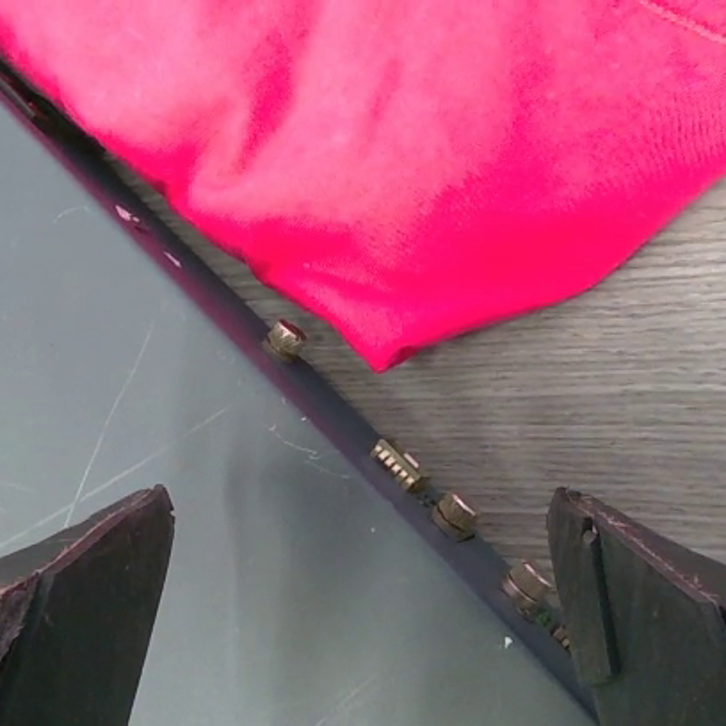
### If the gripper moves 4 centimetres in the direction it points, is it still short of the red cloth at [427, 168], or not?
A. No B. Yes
B. Yes

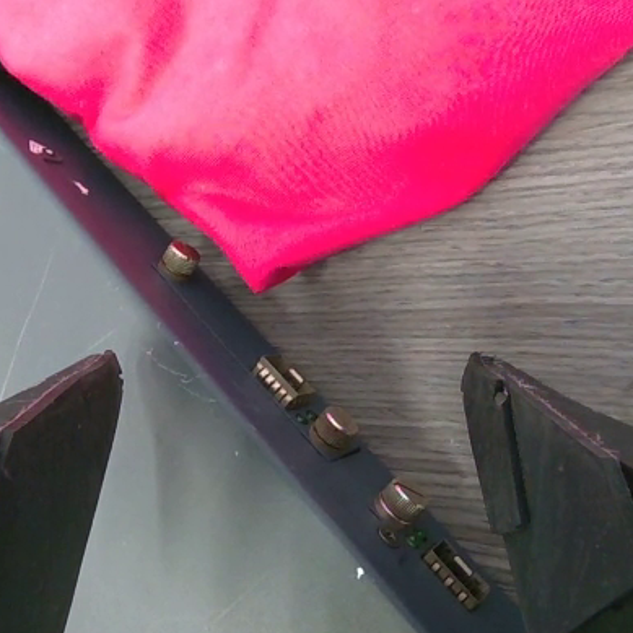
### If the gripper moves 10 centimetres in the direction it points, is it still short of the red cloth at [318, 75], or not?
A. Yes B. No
B. No

